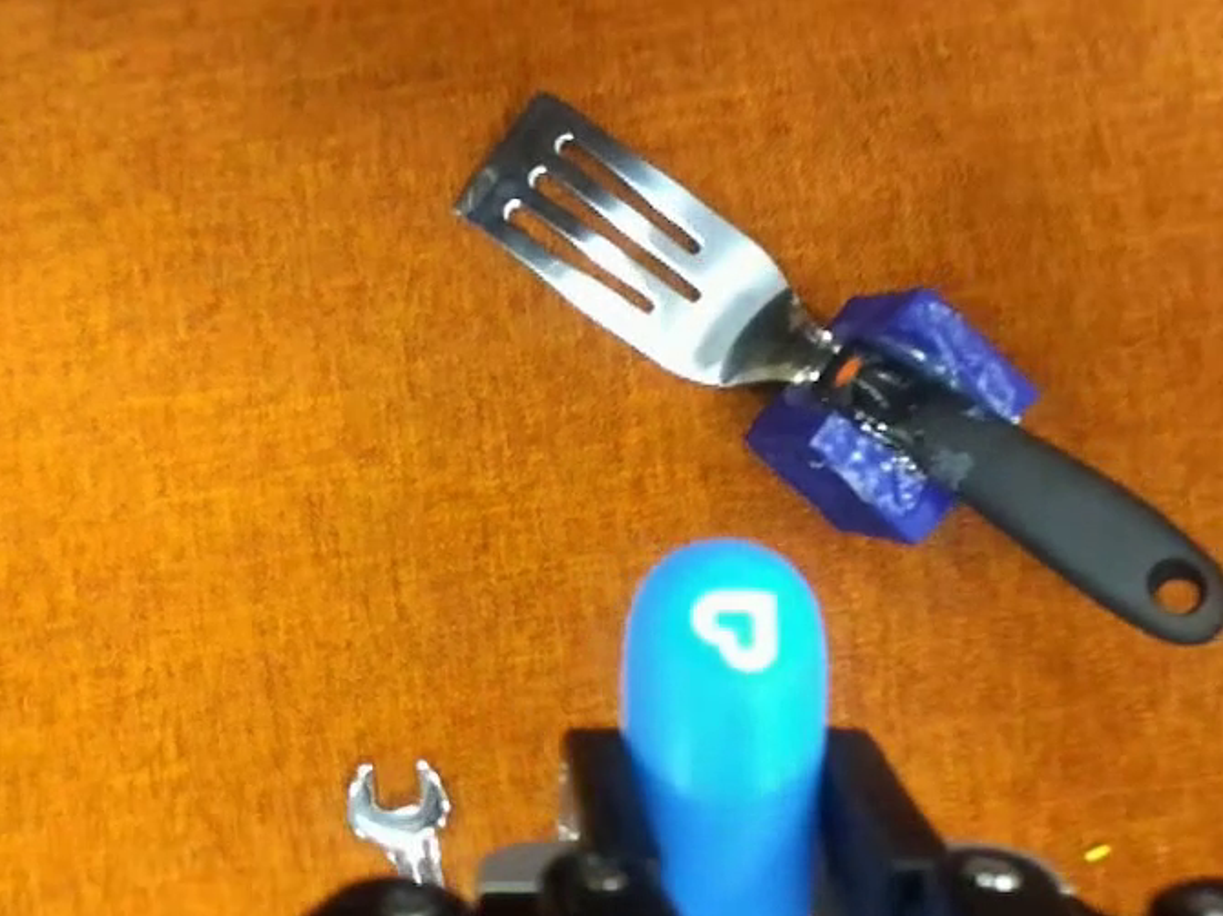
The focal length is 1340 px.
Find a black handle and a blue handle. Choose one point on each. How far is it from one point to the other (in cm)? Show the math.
Black handle: at (1048, 500), depth ~ 32.3 cm
Blue handle: at (725, 632), depth ~ 14.6 cm
Gap across the image ~ 11.5 cm
Depth gap = 32.3 - 14.6 = 17.7 cm
Straight-line distance = sqrt(gap across the image**2 + depth gap**2) = sqrt(11.5**2 + 17.7**2) = 21.1 cm
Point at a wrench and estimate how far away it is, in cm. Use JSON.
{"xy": [391, 829], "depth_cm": 38.5}
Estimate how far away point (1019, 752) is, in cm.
38.8
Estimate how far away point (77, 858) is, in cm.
38.6
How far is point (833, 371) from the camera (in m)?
0.352
